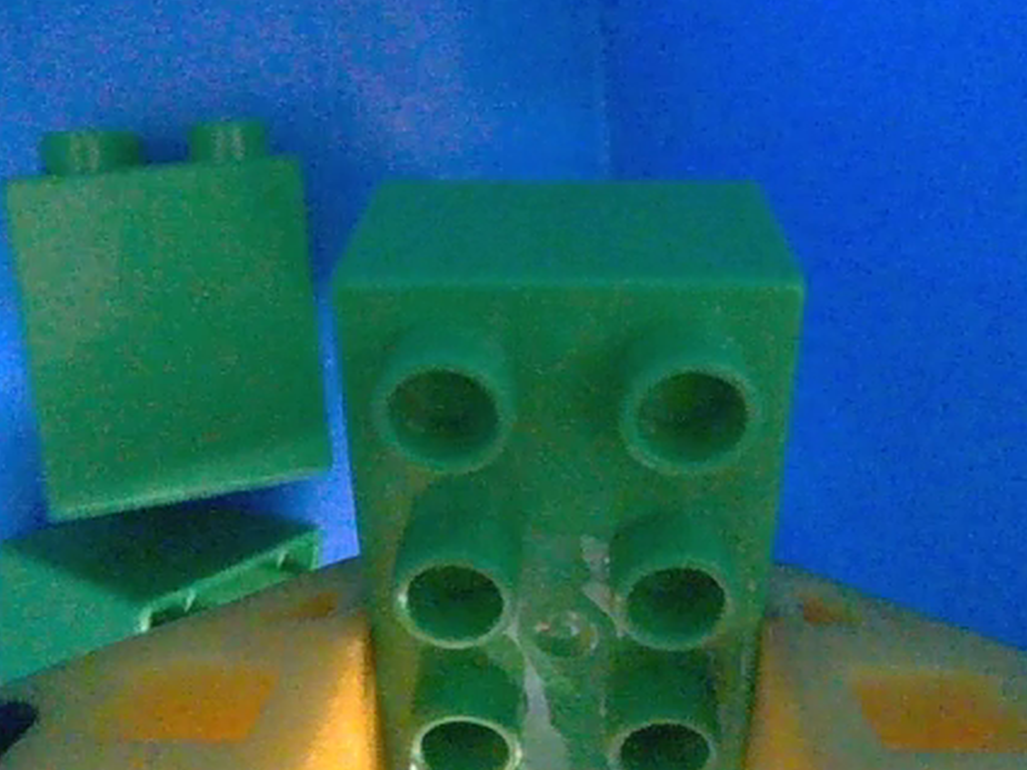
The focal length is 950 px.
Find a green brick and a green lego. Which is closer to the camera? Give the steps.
Green brick: at (74, 584), depth ≈ 11.5 cm
Green lego: at (569, 353), depth ≈ 6.3 cm
Compare the depths: 6.3 < 11.5
Closer: green lego
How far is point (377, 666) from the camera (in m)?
0.075
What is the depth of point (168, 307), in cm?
10.6
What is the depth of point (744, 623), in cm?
7.2
